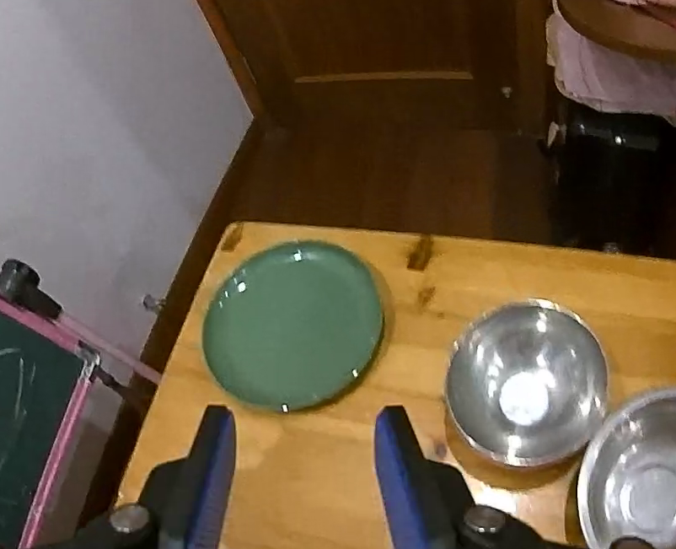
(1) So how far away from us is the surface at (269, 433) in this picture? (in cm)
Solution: The camera is 43.9 cm from the surface at (269, 433).
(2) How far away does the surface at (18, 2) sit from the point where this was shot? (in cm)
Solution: I'd say 76.7 cm.
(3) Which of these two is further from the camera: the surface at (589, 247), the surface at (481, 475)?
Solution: The surface at (589, 247), I'd say.
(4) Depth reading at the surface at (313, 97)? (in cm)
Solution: Roughly 154.9 cm from the viewpoint.
